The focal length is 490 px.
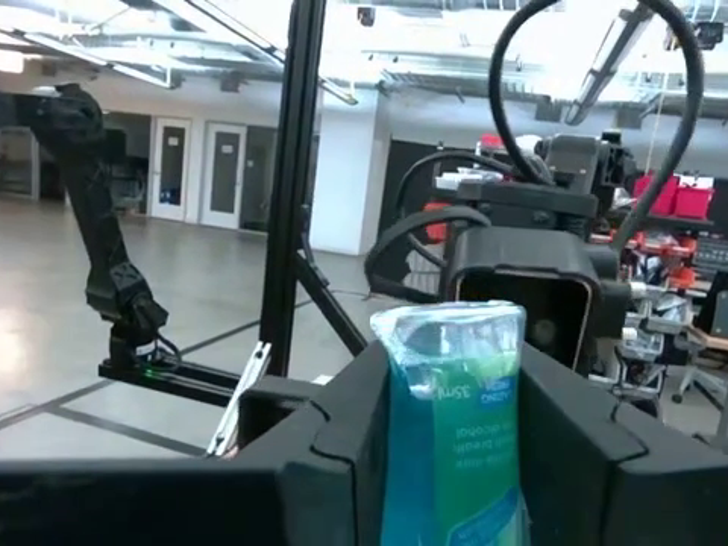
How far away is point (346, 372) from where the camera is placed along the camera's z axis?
0.086 m

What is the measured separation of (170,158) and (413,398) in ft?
18.955

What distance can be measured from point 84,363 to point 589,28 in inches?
155.56

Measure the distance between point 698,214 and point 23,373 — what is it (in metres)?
3.236

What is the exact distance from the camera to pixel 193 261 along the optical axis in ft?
15.793

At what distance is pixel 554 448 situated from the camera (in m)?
0.072

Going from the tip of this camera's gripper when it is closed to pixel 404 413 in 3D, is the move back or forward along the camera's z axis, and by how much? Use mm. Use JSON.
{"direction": "back", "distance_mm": 24}

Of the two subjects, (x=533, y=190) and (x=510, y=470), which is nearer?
(x=510, y=470)

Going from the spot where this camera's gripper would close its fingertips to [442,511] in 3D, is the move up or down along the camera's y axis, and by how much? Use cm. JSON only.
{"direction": "down", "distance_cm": 2.2}

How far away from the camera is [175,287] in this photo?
399.6 centimetres

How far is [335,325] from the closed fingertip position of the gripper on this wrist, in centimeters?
53.4

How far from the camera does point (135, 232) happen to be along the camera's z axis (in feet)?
17.396

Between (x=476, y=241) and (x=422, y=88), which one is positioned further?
(x=422, y=88)

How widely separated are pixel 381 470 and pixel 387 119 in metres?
5.188

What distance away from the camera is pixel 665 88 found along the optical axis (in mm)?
3949

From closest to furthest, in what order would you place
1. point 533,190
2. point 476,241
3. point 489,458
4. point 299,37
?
point 489,458 < point 476,241 < point 533,190 < point 299,37

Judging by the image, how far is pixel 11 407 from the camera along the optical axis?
2.274 meters

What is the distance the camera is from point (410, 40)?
4161mm

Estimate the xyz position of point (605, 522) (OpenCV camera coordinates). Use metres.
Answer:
(0.030, 0.031, 0.058)

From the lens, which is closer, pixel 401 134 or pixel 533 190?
pixel 533 190

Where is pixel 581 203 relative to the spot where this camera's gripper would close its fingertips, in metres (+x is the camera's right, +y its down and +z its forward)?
(0.077, -0.049, 0.099)

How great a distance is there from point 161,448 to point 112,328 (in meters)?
1.562

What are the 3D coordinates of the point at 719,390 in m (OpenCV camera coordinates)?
(2.218, 0.733, 2.869)

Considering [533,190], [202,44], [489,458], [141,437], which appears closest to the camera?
[489,458]

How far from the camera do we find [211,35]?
4.503 metres

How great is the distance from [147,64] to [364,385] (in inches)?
228.72

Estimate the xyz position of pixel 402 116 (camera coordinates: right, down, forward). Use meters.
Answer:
(0.403, -1.598, 4.963)
